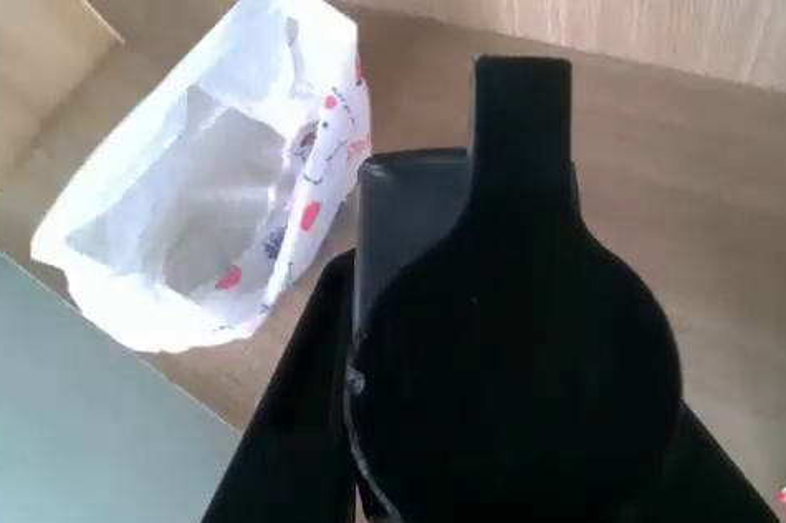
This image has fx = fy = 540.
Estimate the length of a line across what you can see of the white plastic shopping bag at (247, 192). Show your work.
Physical span: about 19.2 cm
Endpoints: (141, 105), (317, 250)
Span in pixels = sqrt((317 - 141)^2 + (250 - 105)^2) = 228 px
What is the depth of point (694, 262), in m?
0.43
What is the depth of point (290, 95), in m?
0.53
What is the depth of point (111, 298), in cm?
48.2
